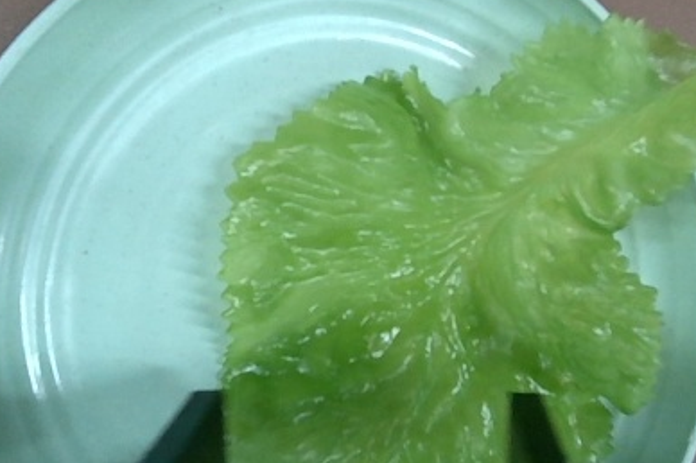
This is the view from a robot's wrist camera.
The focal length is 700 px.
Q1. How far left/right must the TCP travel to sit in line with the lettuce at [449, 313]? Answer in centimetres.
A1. 2.1 cm to the right

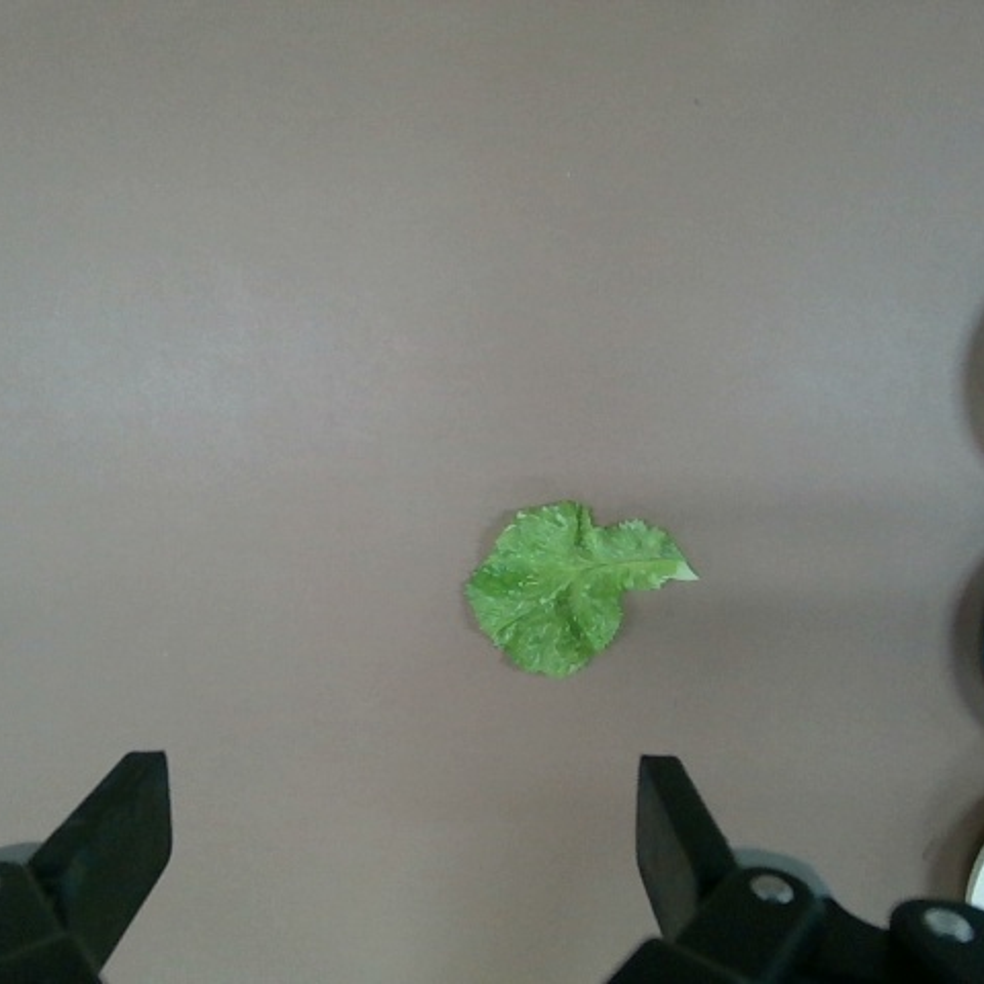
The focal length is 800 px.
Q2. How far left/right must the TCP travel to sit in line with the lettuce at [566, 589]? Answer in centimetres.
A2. 9.5 cm to the right

